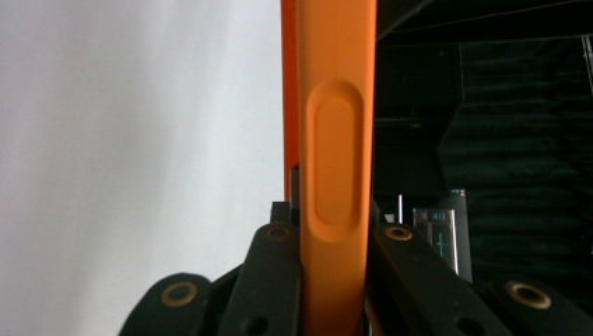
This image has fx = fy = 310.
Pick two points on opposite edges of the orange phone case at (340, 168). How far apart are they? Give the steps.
Physical span ≈ 1.3 cm
Edges: (301, 168), (369, 168)
Span in pixels = 369 - 301 = 68 px
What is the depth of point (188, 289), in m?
0.058
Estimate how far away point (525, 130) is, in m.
2.278
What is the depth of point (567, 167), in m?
2.197
